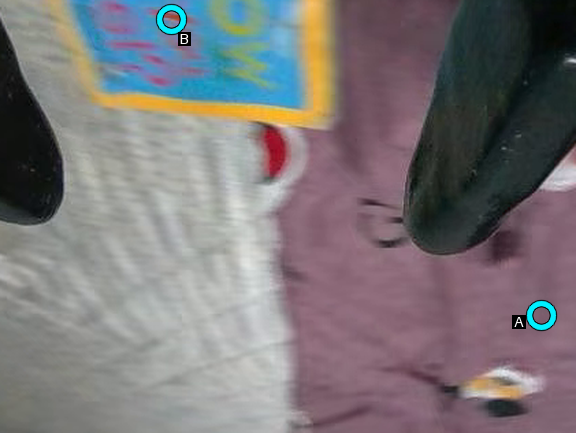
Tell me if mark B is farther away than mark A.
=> no
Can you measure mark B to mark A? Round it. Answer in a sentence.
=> The distance from mark B to mark A is 42 centimetres.
